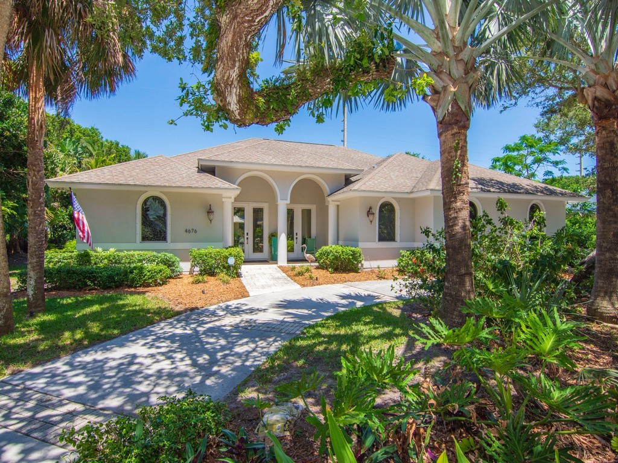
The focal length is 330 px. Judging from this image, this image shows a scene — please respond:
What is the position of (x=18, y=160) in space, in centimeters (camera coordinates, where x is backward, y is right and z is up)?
(-1481, -1306, 322)

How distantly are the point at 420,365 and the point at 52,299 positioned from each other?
9670mm

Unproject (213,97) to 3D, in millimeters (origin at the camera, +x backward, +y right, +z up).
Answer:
(-4590, -1333, 1862)

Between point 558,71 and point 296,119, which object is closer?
point 296,119

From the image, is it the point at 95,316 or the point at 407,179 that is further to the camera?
the point at 407,179

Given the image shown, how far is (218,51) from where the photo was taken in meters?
4.20

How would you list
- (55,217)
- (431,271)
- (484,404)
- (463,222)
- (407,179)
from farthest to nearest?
1. (55,217)
2. (407,179)
3. (431,271)
4. (463,222)
5. (484,404)

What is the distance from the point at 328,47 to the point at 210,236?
10543mm

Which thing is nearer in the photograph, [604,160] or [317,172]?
[604,160]

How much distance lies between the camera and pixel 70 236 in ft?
72.6

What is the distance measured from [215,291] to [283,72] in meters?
6.80

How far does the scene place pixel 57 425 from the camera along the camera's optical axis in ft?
11.1

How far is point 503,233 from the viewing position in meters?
6.41

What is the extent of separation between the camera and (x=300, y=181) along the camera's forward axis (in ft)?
60.3

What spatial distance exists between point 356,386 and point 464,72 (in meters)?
5.00

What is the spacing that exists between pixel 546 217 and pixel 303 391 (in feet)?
63.8

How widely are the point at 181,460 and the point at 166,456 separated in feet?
0.38

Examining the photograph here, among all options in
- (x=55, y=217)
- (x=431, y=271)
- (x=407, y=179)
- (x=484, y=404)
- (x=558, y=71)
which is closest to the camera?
(x=484, y=404)

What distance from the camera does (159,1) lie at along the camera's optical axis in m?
6.17

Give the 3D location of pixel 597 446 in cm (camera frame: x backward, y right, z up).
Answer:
(-261, 228, -170)

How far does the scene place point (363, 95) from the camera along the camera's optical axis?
5.26 meters

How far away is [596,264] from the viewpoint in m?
5.62

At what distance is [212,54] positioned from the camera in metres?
4.82
